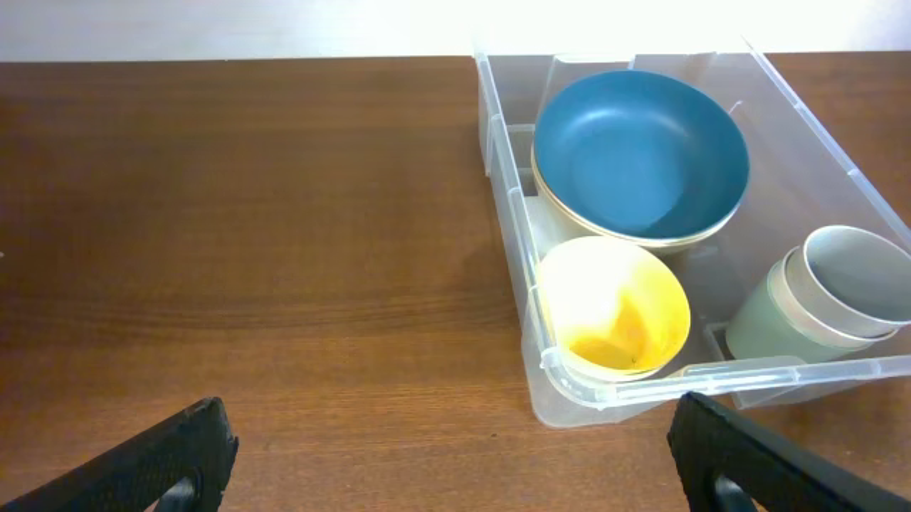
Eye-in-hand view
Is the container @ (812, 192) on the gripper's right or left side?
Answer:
Right
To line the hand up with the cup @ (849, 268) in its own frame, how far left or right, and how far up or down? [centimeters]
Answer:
28.5 centimetres right; 8.1 centimetres down
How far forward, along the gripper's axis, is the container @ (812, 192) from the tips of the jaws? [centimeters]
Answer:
30.5 centimetres
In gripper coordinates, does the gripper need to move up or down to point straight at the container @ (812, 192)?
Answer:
Down
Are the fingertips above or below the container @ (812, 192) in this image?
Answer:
Below
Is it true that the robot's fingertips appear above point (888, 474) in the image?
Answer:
Yes
